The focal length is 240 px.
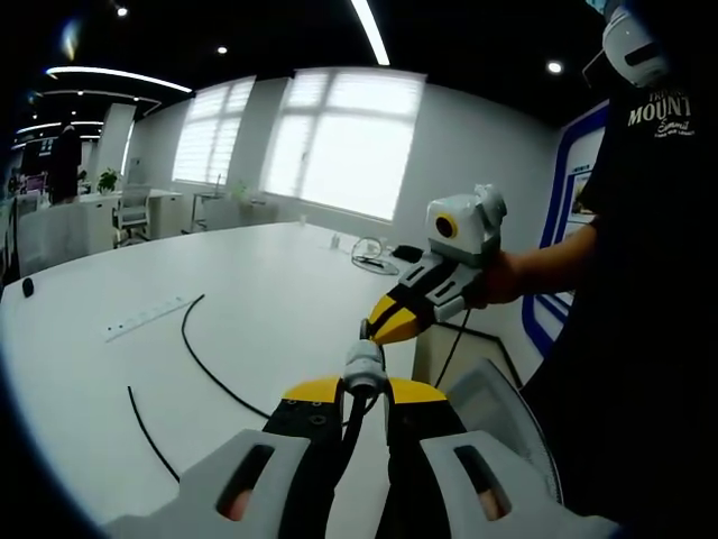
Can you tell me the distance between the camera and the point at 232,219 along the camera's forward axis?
1550 mm

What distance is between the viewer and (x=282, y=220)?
8.892 ft

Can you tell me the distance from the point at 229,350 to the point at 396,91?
2784mm

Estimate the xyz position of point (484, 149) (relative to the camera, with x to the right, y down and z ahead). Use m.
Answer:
(1.212, -1.223, 1.917)

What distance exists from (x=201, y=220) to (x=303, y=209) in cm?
162.8

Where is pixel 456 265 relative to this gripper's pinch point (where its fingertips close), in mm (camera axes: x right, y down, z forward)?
(103, -66, 140)

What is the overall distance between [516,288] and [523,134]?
100.39 inches

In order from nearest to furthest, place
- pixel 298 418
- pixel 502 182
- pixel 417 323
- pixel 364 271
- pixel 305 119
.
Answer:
pixel 298 418 → pixel 417 323 → pixel 364 271 → pixel 502 182 → pixel 305 119

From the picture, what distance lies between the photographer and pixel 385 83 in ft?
6.720

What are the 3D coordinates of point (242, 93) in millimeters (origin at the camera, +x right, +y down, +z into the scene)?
(-1845, -2746, 2521)

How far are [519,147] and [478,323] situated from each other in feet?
6.447

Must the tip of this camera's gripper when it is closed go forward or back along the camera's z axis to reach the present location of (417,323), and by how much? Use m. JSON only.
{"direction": "forward", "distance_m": 0.104}

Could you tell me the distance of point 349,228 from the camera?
2.507 metres

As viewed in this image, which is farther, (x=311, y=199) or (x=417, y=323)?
(x=311, y=199)

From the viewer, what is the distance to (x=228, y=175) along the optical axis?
9.241ft

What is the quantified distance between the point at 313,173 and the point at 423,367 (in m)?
2.306

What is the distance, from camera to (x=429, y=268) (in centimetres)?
26.5

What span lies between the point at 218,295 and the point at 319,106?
2697 millimetres

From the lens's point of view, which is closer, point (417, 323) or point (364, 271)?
point (417, 323)

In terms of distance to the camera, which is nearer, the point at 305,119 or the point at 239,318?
the point at 239,318

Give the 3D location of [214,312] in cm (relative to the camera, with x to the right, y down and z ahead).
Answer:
(-36.8, 10.0, 50.1)

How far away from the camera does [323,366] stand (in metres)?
0.450

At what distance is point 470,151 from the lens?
6.439 ft

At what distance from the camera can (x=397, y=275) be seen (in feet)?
3.966

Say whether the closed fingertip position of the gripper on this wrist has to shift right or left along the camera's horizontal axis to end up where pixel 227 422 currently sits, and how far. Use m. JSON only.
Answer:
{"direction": "left", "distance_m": 0.203}

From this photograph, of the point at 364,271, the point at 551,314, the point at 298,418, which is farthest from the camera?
the point at 551,314

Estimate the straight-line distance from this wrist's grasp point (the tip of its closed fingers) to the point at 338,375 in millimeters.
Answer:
353
